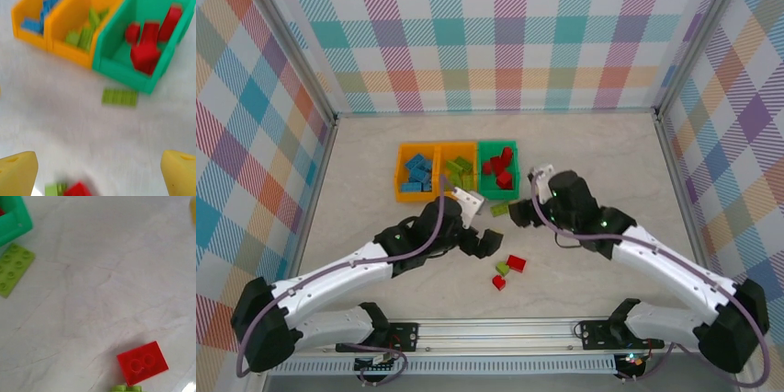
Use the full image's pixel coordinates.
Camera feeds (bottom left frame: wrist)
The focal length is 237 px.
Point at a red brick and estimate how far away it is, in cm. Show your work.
Pixel: (142, 362)
Edge pixels: (136, 348), (148, 378)
Size in the image = √((148 − 136)² + (378 − 348)²) = 32 px
Real size ≈ 3.1 cm
Distance from the camera = focal length × real size ÷ size in the image = 237 × 3.1 ÷ 32 = 23.0 cm
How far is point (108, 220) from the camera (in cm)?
34.3
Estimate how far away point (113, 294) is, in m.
0.293
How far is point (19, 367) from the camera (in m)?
0.239
